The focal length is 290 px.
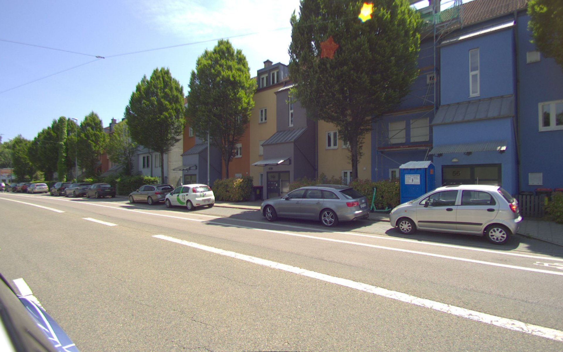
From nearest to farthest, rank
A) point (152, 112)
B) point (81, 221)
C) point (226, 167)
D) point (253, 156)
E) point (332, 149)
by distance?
point (81, 221)
point (332, 149)
point (226, 167)
point (253, 156)
point (152, 112)

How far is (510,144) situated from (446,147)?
225 cm

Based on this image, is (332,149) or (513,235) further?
(332,149)

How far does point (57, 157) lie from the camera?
47.9 meters

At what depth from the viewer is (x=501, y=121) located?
11904 millimetres

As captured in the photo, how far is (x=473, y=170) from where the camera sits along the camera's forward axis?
494 inches

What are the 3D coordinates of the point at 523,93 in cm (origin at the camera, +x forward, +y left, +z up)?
(1341, -1129, 362)

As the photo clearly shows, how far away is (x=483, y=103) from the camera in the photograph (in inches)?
524

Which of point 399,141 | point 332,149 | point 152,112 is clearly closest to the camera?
point 399,141

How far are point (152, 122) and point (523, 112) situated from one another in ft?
89.6

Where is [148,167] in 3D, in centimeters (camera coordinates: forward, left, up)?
(3788, 1668, 99)

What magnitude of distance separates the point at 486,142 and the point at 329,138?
10022mm

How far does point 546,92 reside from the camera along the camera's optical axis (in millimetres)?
12875

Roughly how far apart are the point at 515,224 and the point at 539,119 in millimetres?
8737

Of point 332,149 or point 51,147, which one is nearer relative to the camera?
point 332,149

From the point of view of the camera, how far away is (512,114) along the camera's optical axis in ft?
37.9

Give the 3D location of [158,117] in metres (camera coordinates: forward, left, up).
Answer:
(27.86, 11.31, 5.31)

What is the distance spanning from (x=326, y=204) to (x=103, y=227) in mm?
7670

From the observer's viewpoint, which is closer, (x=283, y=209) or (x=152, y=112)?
(x=283, y=209)

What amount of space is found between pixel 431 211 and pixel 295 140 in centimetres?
1164

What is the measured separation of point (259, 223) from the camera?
12.4 m

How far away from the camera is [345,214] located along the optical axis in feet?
34.2

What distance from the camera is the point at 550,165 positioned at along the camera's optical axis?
12.8m
